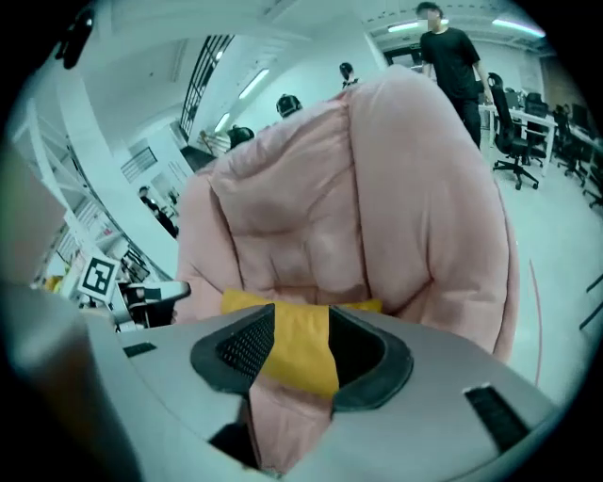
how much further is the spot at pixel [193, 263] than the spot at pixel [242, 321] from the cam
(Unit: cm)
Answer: Around 22.9 cm
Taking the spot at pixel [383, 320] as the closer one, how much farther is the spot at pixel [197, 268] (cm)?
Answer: Around 23.3 cm
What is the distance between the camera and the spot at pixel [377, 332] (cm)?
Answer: Around 6.1 cm
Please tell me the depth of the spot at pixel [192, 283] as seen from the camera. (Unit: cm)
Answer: Around 29.2 cm
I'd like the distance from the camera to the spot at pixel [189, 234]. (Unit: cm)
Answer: Around 30.9 cm
